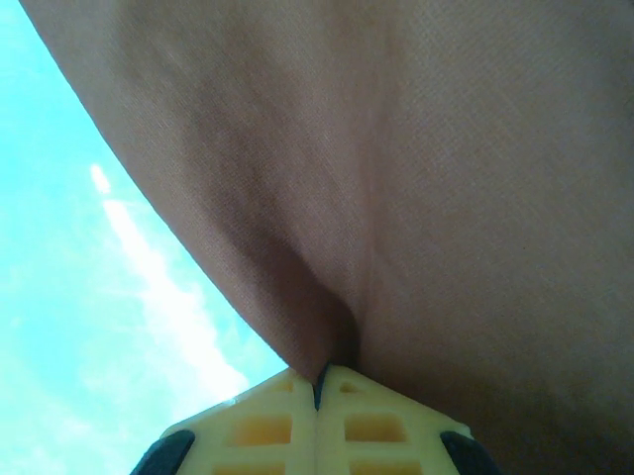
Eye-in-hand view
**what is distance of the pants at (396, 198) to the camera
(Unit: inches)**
From the viewpoint of this photo, the pants at (396, 198) is 4.9in away.

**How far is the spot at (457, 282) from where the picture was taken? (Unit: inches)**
In this image, the depth of the spot at (457, 282) is roughly 4.9in.

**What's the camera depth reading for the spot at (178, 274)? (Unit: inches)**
The spot at (178, 274) lies at roughly 6.3in from the camera.

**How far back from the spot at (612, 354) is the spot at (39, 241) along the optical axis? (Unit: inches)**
The front-to-back separation from the spot at (612, 354) back to the spot at (39, 241) is 1.6in.

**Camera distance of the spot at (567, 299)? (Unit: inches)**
Measured from the camera, the spot at (567, 299) is 4.8in away.

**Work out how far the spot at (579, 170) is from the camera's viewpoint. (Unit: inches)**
The spot at (579, 170) sits 4.7in from the camera.

